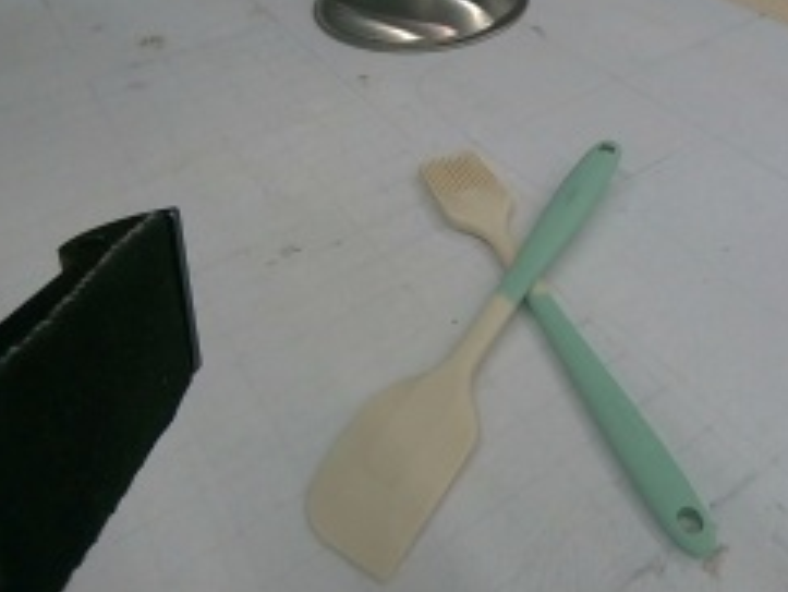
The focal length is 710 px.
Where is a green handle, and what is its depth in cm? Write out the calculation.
Position in the image: (645, 459)
Endpoints: (533, 291), (709, 555)
Size in pixels = √((709 − 533)² + (555 − 291)²) = 317 px
Physical size ≈ 10.8 cm
Distance from the camera = focal length × physical size / size in pixels = 710 × 10.8 / 317 = 24.2 cm
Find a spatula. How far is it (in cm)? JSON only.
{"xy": [394, 459], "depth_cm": 23.3}
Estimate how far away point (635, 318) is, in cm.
27.3
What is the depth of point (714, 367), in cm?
25.5
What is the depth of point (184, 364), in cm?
8.7
